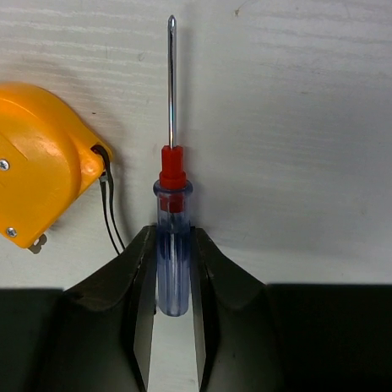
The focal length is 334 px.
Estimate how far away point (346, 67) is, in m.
0.112
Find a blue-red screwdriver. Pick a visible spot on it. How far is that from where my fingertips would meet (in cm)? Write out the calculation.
Where the fingertips would meet: at (172, 234), depth: about 14.9 cm
Blue-red screwdriver: at (172, 172), depth: about 12.6 cm
Ahead = object depth - fingertip depth = 12.6 - 14.9 = -2.3 cm
Right of the fingertips: about 0.0 cm
Down from the fingertips: about -2.6 cm
Straight-line distance = sqrt(ahead^2 + right^2 + down^2) = sqrt((-2.3)^2 + 0.0^2 + (-2.6)^2) = 3.5 cm
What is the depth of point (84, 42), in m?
0.117
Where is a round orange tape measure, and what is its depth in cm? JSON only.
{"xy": [10, 168], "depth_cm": 12.0}
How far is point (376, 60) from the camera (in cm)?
11.0
